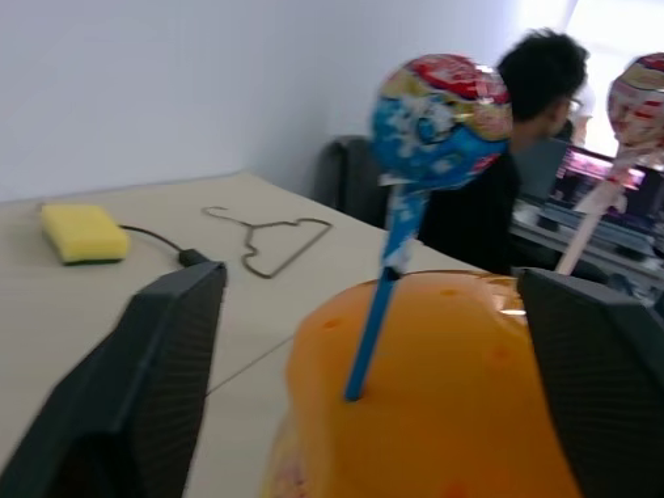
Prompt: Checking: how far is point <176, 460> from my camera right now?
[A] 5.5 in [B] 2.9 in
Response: B

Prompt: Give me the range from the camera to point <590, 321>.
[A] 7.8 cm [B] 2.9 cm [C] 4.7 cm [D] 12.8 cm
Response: A

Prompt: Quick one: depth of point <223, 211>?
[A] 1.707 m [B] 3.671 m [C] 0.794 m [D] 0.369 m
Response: C

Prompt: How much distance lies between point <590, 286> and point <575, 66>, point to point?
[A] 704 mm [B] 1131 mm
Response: B

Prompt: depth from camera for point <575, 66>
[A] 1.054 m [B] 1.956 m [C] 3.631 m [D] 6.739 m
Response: A

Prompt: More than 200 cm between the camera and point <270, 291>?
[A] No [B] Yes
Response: A

